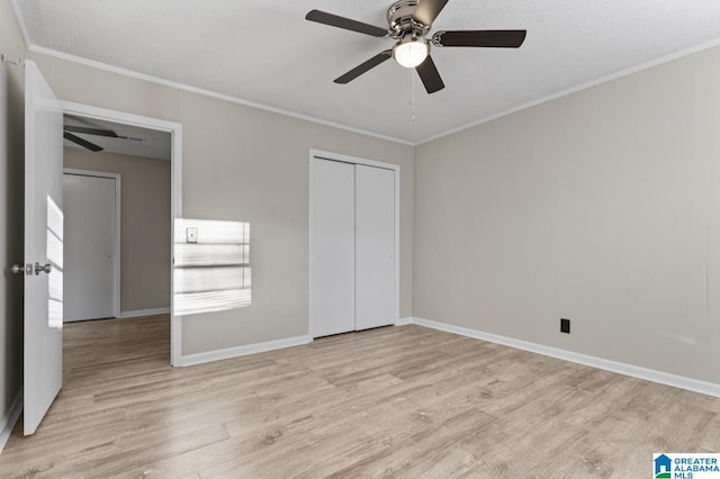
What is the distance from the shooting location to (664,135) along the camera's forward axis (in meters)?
2.72

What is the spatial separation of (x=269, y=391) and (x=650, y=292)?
3.00 m

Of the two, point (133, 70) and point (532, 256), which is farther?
point (532, 256)

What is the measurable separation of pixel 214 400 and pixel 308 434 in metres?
0.83

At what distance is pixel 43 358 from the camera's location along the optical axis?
2.08 meters

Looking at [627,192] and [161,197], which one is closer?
[627,192]

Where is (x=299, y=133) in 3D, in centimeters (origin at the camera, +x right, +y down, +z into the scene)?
(-66, -116, 389)

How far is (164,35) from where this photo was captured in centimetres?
244

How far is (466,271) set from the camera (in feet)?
13.8

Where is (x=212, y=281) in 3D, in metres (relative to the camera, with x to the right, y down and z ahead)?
(-1.38, 0.39, 3.32)

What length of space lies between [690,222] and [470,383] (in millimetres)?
1984

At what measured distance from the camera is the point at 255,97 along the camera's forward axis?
135 inches

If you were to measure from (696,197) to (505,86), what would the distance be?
166 cm

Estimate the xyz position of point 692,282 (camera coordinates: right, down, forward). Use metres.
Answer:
(2.40, 0.31, 2.57)

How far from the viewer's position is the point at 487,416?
2.18m

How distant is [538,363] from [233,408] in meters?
2.55

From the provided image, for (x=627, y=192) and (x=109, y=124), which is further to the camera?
(x=109, y=124)

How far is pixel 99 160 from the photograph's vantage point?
5.04 metres

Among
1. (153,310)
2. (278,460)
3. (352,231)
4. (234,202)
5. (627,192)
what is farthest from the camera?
(153,310)

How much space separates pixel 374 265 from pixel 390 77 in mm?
2334

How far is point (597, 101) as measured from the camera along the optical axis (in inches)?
121

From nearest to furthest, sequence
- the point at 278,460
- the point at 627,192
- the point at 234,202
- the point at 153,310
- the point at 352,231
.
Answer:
the point at 278,460
the point at 627,192
the point at 234,202
the point at 352,231
the point at 153,310

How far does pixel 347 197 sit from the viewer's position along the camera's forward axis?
14.2 ft
